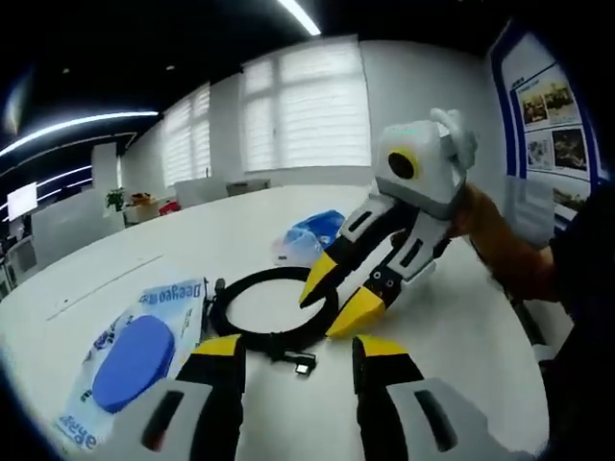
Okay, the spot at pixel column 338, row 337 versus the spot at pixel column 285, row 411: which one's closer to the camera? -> The spot at pixel column 285, row 411.
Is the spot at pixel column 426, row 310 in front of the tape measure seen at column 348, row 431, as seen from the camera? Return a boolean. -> Tape measure not found.
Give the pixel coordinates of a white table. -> column 461, row 336
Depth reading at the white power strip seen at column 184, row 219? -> Not in this picture.
